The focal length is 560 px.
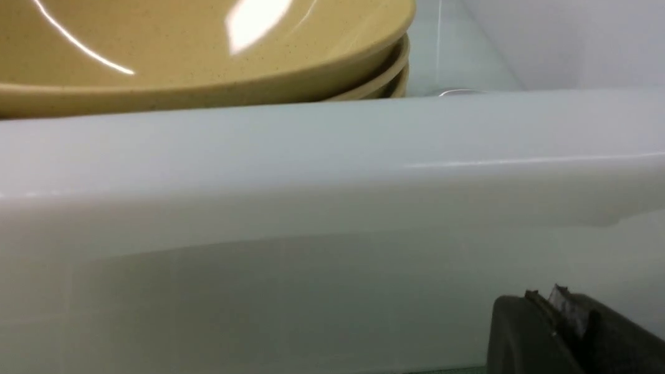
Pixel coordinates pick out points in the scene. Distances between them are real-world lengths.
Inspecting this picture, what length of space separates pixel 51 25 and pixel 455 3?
38.9cm

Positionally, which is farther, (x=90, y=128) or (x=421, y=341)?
(x=421, y=341)

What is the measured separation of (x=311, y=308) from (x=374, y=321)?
2.5cm

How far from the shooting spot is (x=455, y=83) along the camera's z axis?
0.448m

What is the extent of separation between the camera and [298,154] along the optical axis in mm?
122

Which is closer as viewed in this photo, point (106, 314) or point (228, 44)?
point (106, 314)

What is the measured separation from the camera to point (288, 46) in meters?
0.319

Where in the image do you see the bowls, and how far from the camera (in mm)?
[148, 32], 326 mm

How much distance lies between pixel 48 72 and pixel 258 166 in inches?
8.70

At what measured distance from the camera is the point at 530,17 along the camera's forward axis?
0.417 m

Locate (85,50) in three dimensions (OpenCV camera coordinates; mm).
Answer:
(-135, -74, 310)

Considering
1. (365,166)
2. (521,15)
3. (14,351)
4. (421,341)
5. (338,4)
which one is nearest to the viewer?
(365,166)

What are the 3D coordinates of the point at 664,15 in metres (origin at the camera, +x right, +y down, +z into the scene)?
(0.163, -0.085, 0.280)

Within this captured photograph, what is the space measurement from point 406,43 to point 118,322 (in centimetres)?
15.4

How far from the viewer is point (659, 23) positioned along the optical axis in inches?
11.18

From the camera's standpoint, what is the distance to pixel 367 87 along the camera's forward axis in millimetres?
201

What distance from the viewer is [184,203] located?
0.119 m

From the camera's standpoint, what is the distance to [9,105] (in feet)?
0.508
